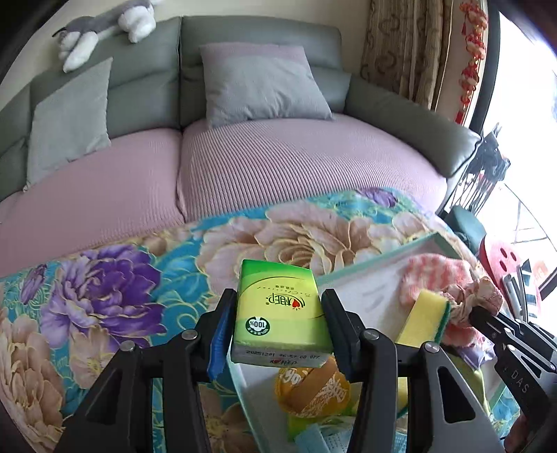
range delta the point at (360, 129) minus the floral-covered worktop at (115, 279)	41 cm
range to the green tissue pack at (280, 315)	10 cm
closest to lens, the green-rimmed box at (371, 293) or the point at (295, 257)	The green-rimmed box at (371, 293)
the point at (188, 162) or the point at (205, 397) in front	The point at (205, 397)
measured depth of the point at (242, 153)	41 cm
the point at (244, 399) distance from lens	12 cm
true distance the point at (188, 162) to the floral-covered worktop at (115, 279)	33 cm
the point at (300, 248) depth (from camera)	25 cm
